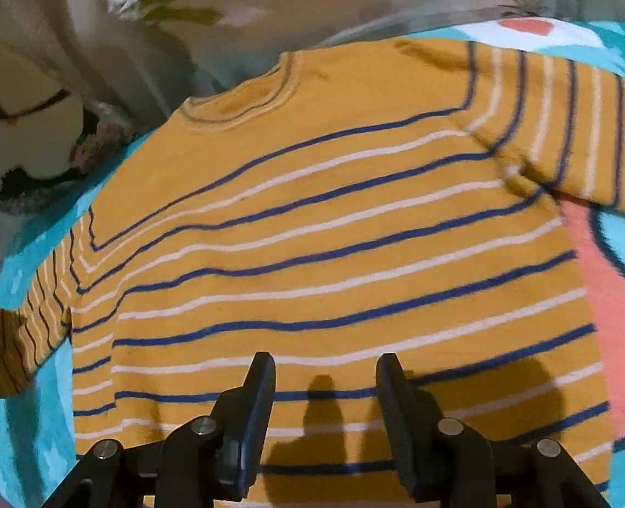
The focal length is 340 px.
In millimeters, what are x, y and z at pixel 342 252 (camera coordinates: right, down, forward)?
(16, -1, 184)

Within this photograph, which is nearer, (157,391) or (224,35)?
(157,391)

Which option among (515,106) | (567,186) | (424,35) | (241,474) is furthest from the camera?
(424,35)

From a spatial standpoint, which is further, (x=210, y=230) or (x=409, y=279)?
(x=210, y=230)

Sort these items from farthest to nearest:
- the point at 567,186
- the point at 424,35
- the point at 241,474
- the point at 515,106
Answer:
the point at 424,35 > the point at 515,106 > the point at 567,186 > the point at 241,474

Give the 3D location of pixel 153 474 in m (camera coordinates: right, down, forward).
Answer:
(-0.038, 0.051, 0.060)

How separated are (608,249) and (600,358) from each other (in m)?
0.07

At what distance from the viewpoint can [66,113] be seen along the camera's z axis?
0.31 m

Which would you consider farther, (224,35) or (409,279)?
(224,35)

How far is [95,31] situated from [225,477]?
45.3cm

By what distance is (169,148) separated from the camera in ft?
0.99

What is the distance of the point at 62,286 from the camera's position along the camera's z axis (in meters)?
0.29

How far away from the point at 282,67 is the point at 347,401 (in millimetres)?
291

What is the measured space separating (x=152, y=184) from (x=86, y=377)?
18.0 cm

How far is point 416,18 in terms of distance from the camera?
264mm

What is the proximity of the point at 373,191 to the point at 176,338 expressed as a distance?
0.15 meters

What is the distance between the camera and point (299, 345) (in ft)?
0.54

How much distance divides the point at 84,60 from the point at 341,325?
0.45 meters

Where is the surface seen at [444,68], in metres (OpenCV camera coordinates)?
(0.104, -0.151, 0.227)

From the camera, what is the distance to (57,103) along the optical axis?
286 mm

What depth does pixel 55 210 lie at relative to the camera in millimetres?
414

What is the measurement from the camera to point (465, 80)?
21.5 centimetres

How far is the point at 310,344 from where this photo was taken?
0.537 feet
